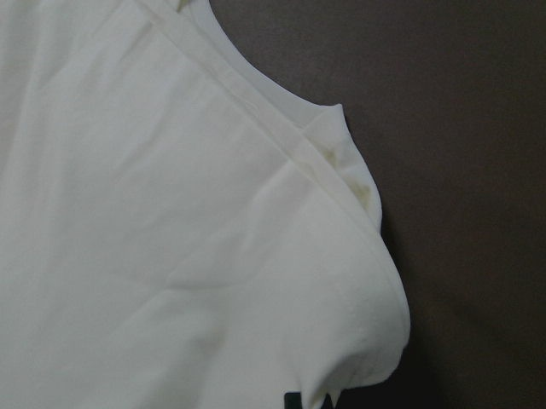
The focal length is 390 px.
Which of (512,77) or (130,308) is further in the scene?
(130,308)

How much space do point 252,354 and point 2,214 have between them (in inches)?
9.34

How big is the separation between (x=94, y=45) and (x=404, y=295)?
1.029ft

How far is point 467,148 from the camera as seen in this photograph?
0.724 ft

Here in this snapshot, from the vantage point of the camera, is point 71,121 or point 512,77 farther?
point 71,121

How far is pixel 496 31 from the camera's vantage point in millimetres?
233

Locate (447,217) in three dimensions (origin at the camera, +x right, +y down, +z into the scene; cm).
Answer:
(9.4, 0.8, 21.4)

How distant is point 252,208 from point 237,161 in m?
0.04

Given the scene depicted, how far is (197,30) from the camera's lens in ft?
0.99

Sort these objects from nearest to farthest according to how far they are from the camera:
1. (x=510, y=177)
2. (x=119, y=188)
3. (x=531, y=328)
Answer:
1. (x=531, y=328)
2. (x=510, y=177)
3. (x=119, y=188)

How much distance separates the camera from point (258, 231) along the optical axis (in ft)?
0.81

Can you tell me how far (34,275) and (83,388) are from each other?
9.1 cm

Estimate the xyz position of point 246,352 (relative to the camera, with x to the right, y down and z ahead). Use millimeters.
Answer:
(-16, 86, 228)

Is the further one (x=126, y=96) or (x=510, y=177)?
(x=126, y=96)

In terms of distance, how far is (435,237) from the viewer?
0.700 feet

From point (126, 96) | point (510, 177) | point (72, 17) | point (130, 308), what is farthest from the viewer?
point (72, 17)

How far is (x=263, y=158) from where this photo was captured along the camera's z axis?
25.7 cm

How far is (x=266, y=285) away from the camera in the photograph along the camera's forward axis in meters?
0.23

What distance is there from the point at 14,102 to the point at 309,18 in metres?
0.27

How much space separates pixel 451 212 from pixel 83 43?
12.85 inches

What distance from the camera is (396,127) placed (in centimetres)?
23.7

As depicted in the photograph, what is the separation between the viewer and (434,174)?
222 mm

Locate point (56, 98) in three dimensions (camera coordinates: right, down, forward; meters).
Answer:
(-0.182, -0.088, 0.330)
